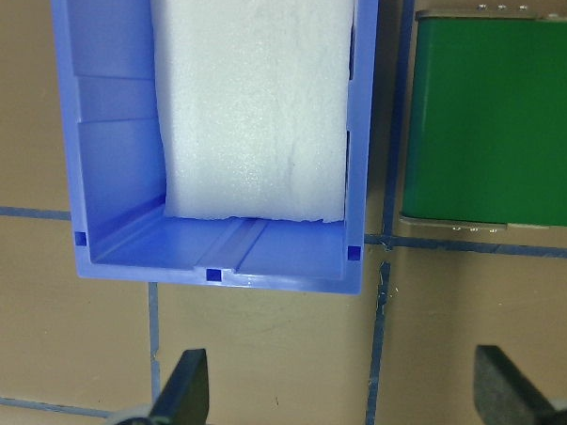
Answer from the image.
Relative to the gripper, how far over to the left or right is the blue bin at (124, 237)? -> 6.2 inches to the left
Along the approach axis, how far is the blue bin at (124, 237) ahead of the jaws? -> 7.5 inches
